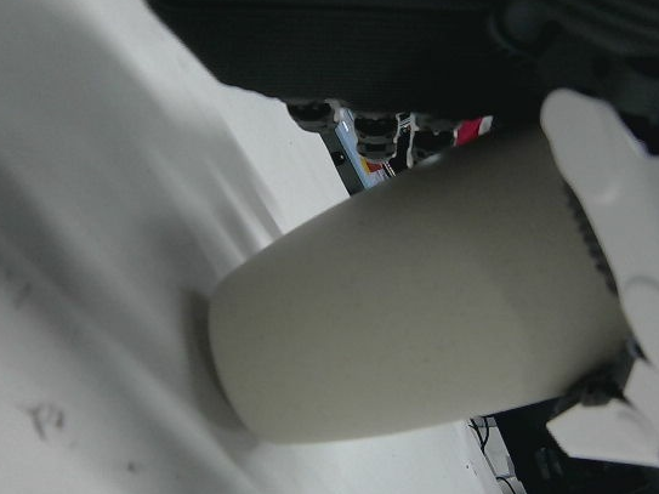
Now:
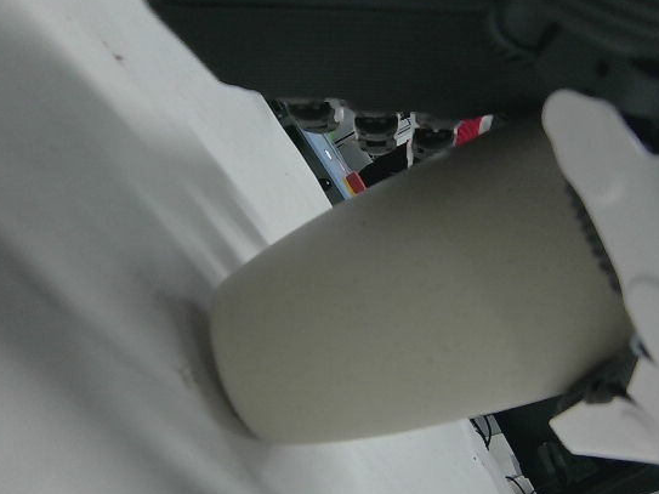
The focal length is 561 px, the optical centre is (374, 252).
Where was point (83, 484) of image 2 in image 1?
out of view
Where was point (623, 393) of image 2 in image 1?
on the gripper
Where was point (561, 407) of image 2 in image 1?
on the gripper
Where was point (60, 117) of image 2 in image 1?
out of view
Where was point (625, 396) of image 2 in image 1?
on the gripper
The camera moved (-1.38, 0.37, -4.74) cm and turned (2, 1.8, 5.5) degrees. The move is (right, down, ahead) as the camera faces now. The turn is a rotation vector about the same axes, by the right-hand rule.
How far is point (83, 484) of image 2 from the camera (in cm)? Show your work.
Same point in image 1: out of view, so can't triangulate
Depth by eye: about 9.6 cm
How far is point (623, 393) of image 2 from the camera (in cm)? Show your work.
Same point in image 1: it moves with the camera, so can't triangulate
Depth by eye: about 10.3 cm
